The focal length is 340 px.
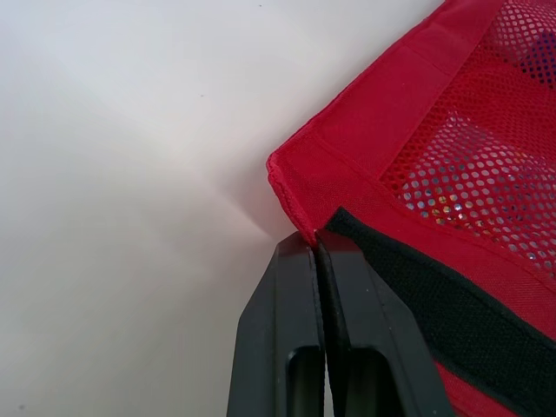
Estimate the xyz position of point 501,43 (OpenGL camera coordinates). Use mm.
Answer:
(112, 84, -171)

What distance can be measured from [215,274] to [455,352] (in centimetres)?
7.1

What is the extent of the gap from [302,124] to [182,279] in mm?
72

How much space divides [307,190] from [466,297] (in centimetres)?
5.5

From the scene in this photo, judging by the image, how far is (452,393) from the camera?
91 mm

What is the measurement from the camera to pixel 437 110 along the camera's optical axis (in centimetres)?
14.1

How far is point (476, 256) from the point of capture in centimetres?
11.3

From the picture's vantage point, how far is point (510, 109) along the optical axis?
15.3cm

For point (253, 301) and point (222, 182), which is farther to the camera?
point (222, 182)

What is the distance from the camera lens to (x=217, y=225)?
0.108 metres

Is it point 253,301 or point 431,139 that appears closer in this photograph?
point 253,301

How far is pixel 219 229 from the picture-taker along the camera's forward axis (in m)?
0.107

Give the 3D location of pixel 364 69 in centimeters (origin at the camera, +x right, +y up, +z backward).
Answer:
(3.9, 6.4, -15.7)

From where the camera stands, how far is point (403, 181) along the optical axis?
12.1 centimetres

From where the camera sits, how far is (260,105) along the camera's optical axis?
12.9 centimetres

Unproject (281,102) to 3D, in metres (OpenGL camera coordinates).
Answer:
(0.001, 0.041, -0.133)

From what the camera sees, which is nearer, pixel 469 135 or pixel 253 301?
pixel 253 301

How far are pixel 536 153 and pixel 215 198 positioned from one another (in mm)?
132

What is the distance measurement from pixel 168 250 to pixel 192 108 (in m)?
0.051

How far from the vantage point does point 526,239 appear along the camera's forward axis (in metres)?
0.120

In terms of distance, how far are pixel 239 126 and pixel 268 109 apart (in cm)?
1.4

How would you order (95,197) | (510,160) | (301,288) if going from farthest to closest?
(510,160) → (95,197) → (301,288)

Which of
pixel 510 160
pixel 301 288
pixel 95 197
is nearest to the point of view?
pixel 301 288
